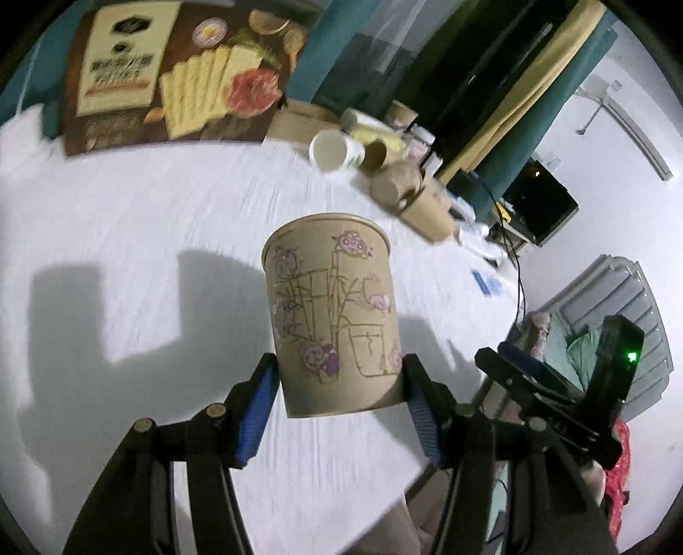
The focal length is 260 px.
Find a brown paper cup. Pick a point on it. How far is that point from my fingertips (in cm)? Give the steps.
Where the fingertips would meet: at (338, 359), depth: about 13.1 cm
Brown paper cup: at (325, 264), depth: about 10.2 cm
Forward = object depth - fingertip depth = 10.2 - 13.1 = -2.9 cm
Right of the fingertips: about -0.5 cm
Down from the fingertips: about -4.5 cm
Total distance = sqrt(forward^2 + right^2 + down^2) = sqrt((-2.9)^2 + (-0.5)^2 + (-4.5)^2) = 5.4 cm
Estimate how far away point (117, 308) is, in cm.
14.7
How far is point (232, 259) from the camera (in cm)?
22.7
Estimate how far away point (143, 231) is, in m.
0.19
